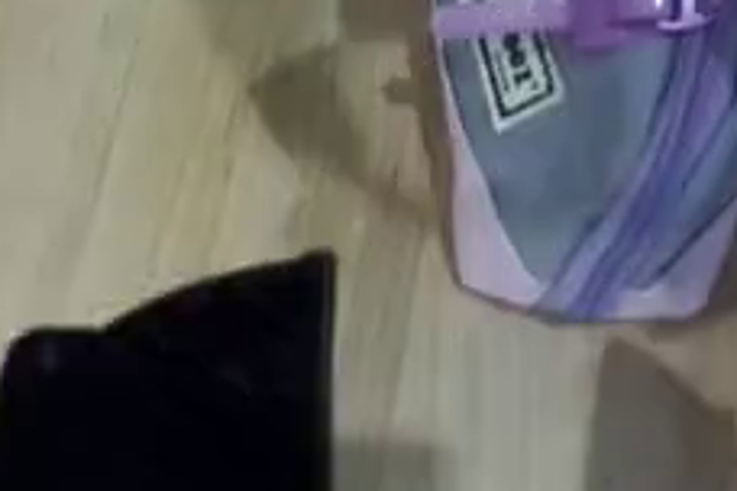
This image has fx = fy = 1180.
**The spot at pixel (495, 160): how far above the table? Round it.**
~4 cm

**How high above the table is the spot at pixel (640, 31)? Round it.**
~8 cm

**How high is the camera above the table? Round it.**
~32 cm

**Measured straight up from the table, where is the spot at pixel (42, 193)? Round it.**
~0 cm

